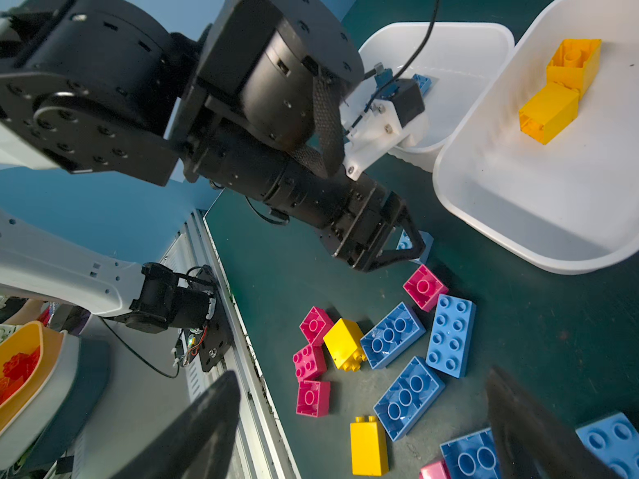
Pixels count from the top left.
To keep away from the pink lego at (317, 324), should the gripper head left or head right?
right
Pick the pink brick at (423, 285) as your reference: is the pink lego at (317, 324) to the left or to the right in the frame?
left
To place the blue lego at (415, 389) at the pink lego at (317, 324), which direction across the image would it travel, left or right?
left
